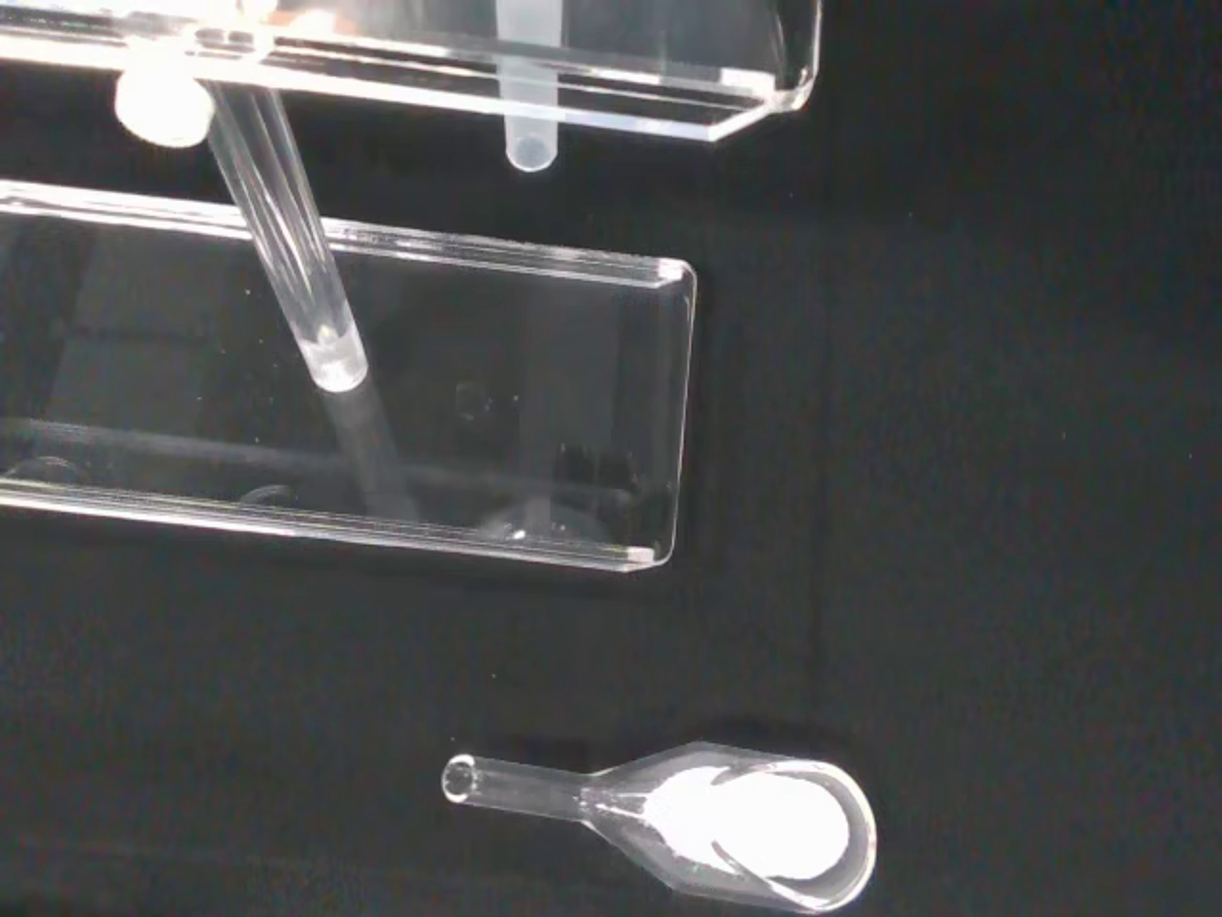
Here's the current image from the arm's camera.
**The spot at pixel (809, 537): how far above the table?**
It's 0.0 cm up.

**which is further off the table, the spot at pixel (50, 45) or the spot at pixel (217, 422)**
The spot at pixel (50, 45) is higher.

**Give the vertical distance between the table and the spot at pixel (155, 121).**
It's 15.4 cm up.

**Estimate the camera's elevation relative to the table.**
It's 30.9 cm up.

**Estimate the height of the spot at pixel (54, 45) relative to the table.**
Its height is 17.7 cm.

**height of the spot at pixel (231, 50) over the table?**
It's 18.0 cm up.

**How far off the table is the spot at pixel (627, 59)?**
It's 18.6 cm up.

